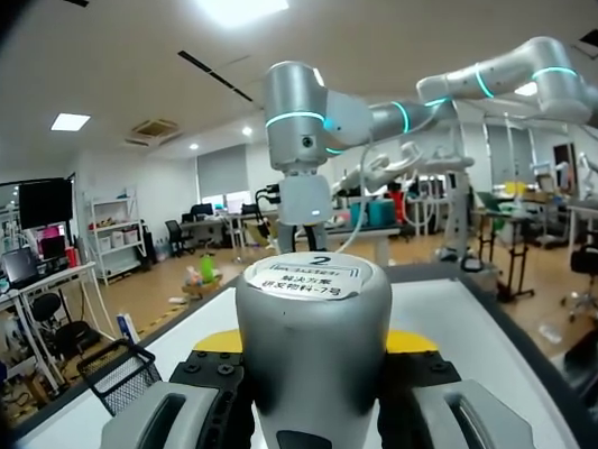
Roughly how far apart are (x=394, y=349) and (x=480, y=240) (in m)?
2.601

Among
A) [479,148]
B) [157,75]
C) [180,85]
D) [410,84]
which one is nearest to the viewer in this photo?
[157,75]

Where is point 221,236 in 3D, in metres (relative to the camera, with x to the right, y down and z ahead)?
(-1.811, 0.269, 5.352)

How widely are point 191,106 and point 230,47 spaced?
1.500 m

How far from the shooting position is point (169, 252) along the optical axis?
4.976 m

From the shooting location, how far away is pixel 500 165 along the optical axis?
3291mm

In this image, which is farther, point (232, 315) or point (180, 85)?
point (180, 85)

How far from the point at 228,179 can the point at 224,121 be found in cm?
170.9

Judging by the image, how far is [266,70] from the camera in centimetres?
248.9

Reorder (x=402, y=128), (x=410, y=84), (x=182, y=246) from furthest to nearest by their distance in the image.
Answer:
(x=182, y=246) → (x=410, y=84) → (x=402, y=128)

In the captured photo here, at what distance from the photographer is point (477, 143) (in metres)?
3.576

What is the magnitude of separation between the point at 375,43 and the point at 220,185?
15.052ft

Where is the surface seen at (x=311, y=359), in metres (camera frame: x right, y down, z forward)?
(0.003, 0.038, 0.060)

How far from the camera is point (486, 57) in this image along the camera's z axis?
5.520ft

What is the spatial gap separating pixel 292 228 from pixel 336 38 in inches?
98.52

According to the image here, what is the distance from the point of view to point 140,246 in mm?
4201

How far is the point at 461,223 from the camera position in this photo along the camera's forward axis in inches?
69.37

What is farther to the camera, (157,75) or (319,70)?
(319,70)

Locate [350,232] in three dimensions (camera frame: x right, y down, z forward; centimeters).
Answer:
(31.9, 5.2, 145.1)

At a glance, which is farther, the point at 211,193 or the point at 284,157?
the point at 211,193

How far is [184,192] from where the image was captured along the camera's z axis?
5.531 m

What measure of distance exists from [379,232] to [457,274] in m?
0.912

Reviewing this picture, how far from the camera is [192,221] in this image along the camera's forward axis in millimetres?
5346
